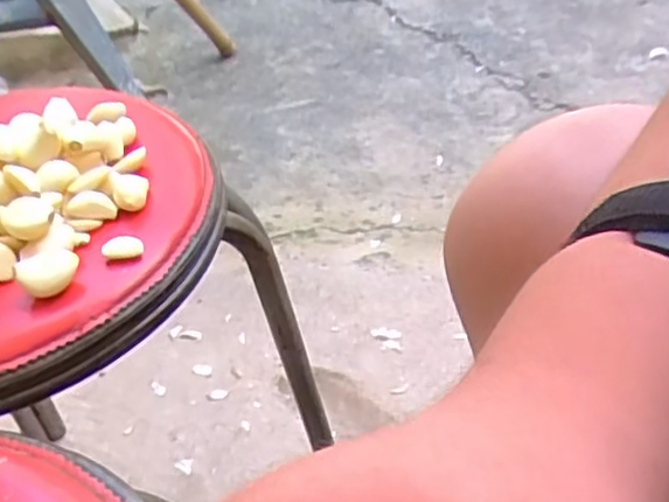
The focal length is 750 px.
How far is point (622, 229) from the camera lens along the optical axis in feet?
0.705

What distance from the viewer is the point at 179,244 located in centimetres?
41.2

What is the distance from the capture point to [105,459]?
81.1 cm

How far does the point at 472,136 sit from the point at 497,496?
1.198m

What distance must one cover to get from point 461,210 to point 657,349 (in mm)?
192

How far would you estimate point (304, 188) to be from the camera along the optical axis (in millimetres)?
1228

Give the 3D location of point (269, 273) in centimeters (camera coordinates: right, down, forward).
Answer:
(-4.6, 1.6, 53.1)

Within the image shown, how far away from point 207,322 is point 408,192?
1.341 ft

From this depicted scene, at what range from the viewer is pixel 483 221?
349 millimetres

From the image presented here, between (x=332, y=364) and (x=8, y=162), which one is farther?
(x=332, y=364)

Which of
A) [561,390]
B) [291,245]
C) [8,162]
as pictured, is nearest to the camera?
[561,390]

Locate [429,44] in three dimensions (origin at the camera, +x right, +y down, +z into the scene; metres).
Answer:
(0.189, -0.412, 1.508)

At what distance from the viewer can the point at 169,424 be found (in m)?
0.841

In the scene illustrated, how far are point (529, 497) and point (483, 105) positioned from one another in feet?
4.167

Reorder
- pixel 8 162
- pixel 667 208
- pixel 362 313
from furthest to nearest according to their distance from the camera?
pixel 362 313 > pixel 8 162 > pixel 667 208

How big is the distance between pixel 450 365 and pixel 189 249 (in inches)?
20.23

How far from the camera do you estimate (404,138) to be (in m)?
1.322

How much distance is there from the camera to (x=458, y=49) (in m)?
1.471

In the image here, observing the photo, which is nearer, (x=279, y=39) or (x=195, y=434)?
(x=195, y=434)

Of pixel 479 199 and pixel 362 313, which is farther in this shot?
pixel 362 313

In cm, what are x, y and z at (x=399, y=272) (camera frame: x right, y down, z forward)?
(8.8, 2.9, 101.3)

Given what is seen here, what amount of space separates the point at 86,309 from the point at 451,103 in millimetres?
1079

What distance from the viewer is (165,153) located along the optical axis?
0.478 m
